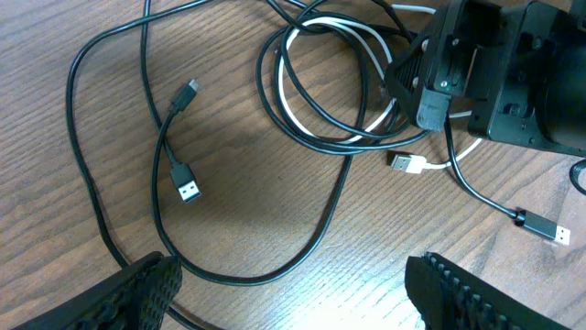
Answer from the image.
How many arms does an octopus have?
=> An octopus has eight arms.
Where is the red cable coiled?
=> No red cable; the coiled ones are black and white.
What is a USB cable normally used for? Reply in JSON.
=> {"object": "USB cable", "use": "charging devices and transferring data"}
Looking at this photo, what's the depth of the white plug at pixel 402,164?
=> about 24.2 centimeters
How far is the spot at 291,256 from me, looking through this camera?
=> about 22.2 centimeters
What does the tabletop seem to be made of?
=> Wood, or a wood-look surface.
